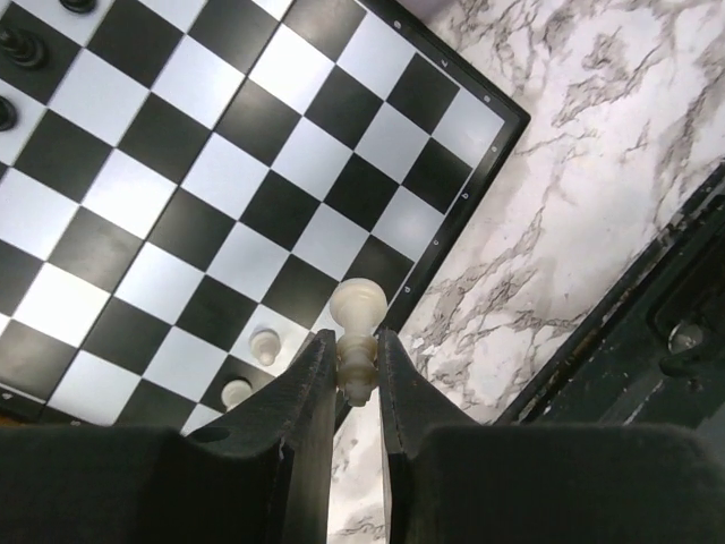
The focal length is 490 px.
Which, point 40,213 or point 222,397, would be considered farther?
point 222,397

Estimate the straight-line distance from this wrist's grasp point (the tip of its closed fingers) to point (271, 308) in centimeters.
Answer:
12.4

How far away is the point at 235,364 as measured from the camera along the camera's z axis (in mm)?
265

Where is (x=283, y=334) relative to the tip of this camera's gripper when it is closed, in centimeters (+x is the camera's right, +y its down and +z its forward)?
(-4.1, 1.4, 11.9)

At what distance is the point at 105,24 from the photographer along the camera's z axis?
0.23m

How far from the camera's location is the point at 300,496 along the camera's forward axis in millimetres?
71

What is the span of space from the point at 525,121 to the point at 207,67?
0.17 meters

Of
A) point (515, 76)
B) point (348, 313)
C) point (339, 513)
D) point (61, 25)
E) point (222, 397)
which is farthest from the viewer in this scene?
point (339, 513)

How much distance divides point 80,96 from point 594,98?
288 millimetres

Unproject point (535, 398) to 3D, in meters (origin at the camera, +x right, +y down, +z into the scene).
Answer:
(0.120, 0.088, 0.335)

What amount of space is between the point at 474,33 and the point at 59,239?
0.24m

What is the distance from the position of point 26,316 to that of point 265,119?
0.15 m

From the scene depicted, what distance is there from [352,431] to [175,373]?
4.46 inches

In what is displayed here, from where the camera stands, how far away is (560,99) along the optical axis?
301 mm

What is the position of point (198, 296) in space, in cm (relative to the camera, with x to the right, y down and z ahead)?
(-8.4, 1.3, 25.4)

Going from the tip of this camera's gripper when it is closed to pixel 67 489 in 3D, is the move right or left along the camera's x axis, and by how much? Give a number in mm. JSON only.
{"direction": "left", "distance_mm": 18}

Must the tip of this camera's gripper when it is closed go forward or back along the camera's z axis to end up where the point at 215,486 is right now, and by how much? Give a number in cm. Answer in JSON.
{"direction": "back", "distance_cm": 10.4}

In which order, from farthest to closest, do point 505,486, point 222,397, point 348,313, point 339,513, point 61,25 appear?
point 339,513, point 222,397, point 61,25, point 348,313, point 505,486

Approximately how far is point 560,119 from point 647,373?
0.651 ft

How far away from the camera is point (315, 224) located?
26.2 cm

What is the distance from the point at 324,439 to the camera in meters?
0.10

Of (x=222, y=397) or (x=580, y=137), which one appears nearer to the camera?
(x=222, y=397)

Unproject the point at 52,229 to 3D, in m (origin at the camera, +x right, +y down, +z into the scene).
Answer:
(-0.145, -0.020, 0.233)

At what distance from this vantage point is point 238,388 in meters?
0.26

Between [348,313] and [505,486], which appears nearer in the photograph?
[505,486]

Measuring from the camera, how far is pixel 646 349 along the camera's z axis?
351 millimetres

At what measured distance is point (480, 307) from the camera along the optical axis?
1.026ft
